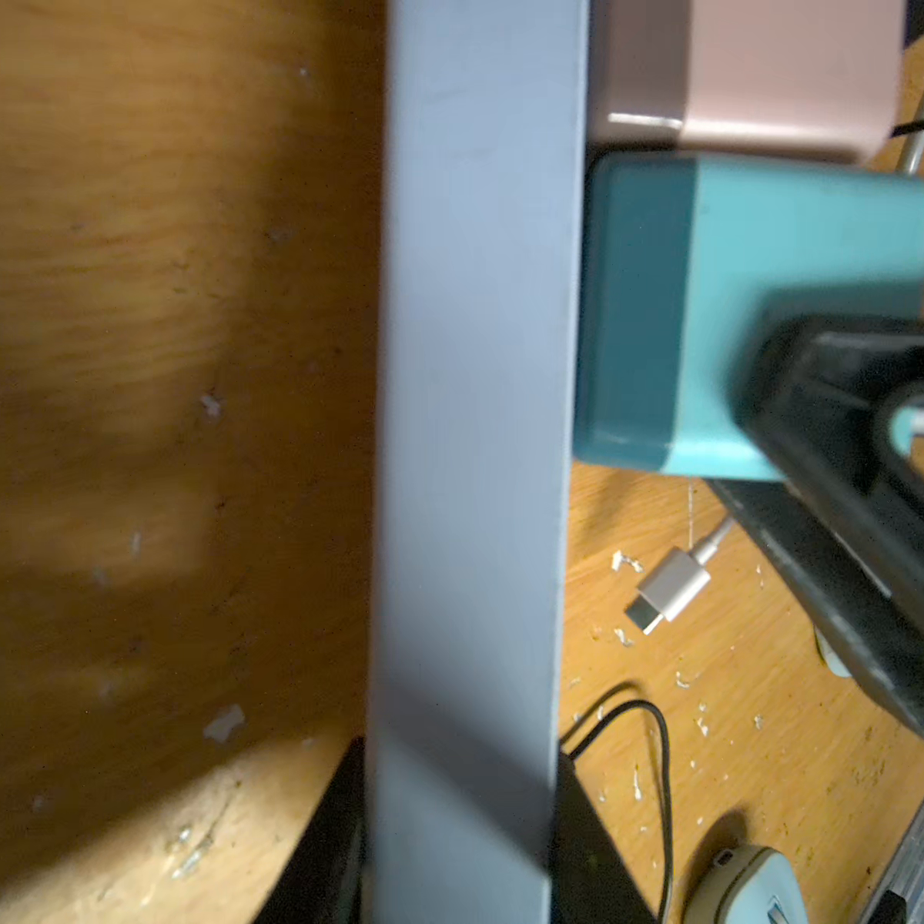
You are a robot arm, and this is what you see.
### Gripper pointing at the teal charger @ (726, 306) with under 1 inch of offset from its axis? (yes/no)
No.

### Advance the TCP 1 inch along its approach direction: would it remain short of the light blue wireless mouse @ (742, 886)? (yes/no)
Yes.

### In the left-right direction, how far is the light blue wireless mouse @ (742, 886) from the fingers in inches?
Right 4.5 inches.

### Guess how far the teal charger @ (726, 306) is from the lens. (Unit: inches)
2.7 inches.

### For pointing straight at the light blue wireless mouse @ (742, 886), is the needed shift up or down in the camera frame?
Down.

